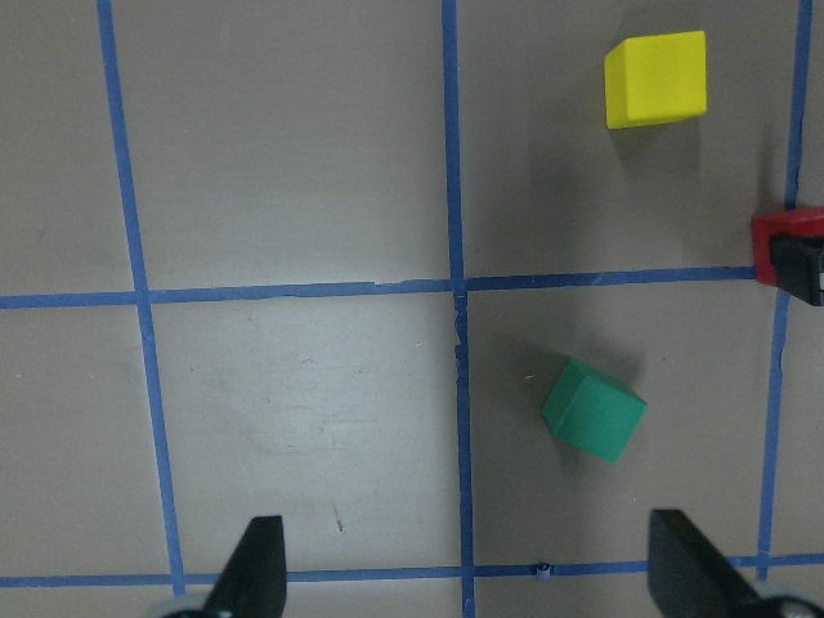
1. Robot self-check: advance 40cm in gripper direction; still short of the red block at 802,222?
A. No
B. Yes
A
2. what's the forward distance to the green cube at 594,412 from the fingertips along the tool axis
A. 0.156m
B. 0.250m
B
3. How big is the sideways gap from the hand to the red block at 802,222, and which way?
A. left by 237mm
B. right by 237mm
B
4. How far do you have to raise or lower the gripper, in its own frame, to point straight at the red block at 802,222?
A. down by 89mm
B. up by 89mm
B
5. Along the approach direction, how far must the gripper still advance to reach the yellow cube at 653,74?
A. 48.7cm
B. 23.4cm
B
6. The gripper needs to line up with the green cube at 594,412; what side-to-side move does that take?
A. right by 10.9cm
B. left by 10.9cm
A
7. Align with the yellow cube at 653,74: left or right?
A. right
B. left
A
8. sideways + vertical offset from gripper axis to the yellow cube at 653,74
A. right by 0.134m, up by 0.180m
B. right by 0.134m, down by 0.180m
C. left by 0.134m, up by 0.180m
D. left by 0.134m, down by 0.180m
A
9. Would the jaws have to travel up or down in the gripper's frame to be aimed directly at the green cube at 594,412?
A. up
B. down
B
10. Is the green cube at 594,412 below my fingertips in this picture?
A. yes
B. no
B
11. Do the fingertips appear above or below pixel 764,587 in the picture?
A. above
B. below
A
